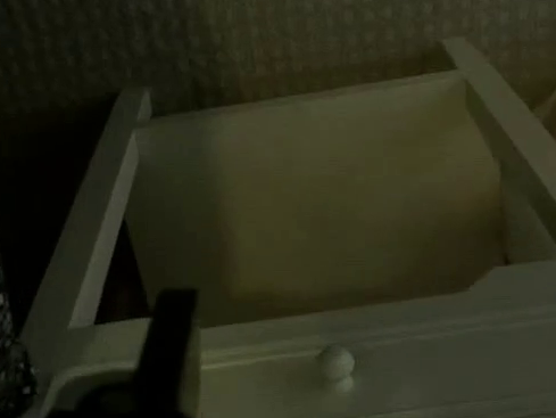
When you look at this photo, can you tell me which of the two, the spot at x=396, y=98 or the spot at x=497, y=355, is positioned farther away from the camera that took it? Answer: The spot at x=396, y=98, by depth.
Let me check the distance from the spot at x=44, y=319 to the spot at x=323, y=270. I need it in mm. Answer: It comes to 372 millimetres.
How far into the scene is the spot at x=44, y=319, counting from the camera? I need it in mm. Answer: I'd estimate 489 millimetres.
